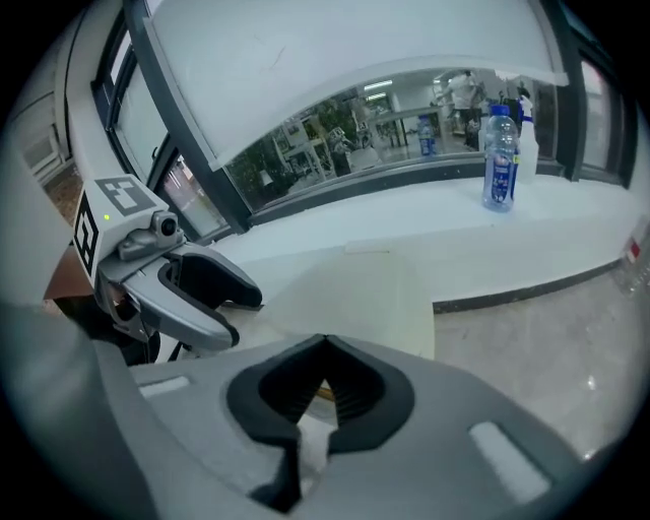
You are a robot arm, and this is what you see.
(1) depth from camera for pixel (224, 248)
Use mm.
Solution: ~734 millimetres
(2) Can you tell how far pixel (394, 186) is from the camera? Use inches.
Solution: ~19.3 inches
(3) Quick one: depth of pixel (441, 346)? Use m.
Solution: ~0.410 metres
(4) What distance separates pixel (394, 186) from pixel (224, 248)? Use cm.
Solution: ~85.1 centimetres
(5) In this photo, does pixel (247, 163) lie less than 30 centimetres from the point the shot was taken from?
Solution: no
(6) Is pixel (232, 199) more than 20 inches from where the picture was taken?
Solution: yes
